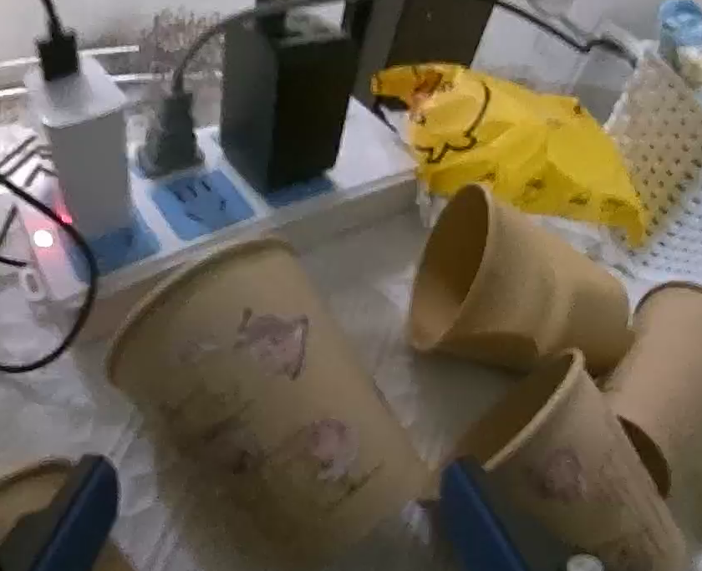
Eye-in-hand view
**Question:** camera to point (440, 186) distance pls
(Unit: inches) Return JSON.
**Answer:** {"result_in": 9}

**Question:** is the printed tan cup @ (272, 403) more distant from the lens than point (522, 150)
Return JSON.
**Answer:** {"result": false}

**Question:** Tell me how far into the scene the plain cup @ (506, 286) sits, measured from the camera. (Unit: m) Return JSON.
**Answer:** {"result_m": 0.17}

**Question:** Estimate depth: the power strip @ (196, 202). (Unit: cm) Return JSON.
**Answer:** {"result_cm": 20}

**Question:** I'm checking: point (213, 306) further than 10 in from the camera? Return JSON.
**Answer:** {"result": false}

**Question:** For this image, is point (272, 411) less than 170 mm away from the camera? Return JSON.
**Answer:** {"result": true}

